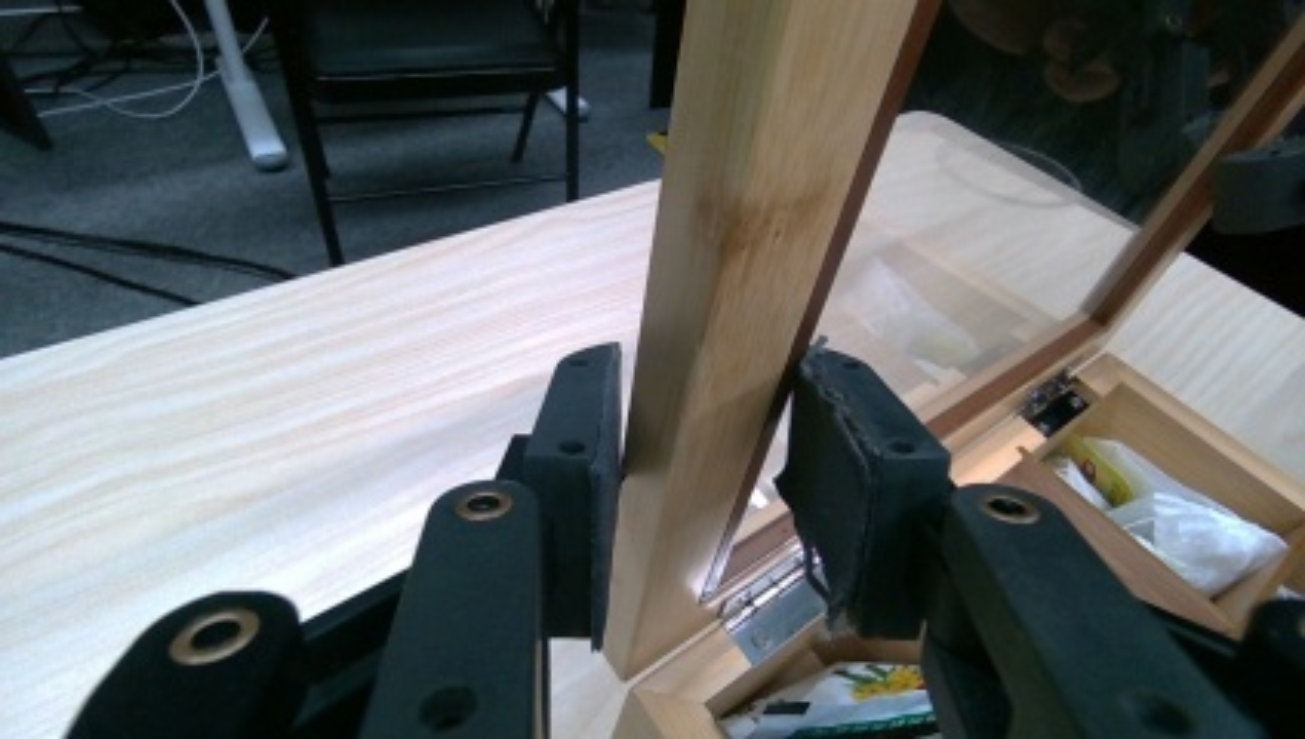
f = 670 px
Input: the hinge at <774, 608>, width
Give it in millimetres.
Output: 16
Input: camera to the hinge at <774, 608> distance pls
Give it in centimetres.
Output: 16.8
